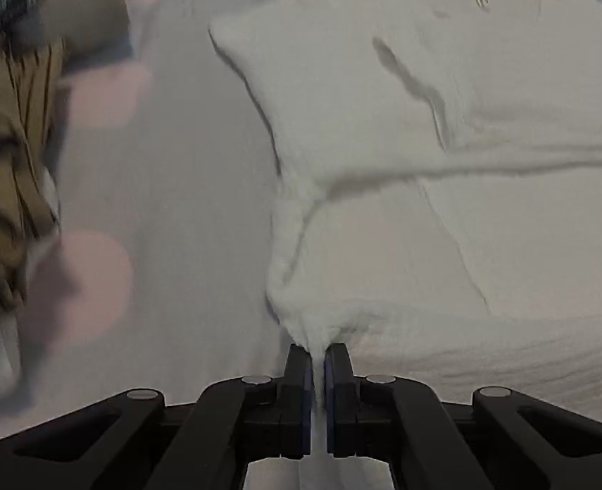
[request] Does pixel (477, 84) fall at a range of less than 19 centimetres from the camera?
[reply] no
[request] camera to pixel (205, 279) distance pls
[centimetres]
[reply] 28.3 centimetres
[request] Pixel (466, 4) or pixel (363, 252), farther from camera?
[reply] pixel (466, 4)
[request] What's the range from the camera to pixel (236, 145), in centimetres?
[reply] 33.6 centimetres
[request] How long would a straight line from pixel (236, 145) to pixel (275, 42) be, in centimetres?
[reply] 11.4 centimetres
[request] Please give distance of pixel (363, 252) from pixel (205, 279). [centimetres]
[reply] 8.9 centimetres
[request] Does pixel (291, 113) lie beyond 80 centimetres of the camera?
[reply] no
